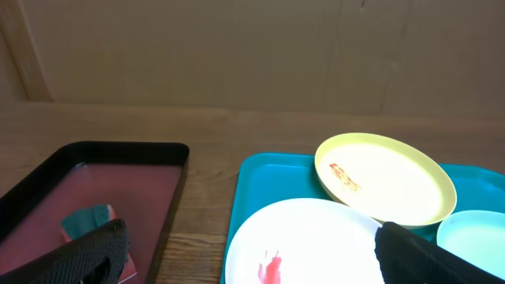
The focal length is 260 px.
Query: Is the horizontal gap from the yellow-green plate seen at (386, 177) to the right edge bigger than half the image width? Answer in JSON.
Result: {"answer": "no"}
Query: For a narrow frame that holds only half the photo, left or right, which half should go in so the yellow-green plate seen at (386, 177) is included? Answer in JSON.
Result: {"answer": "right"}
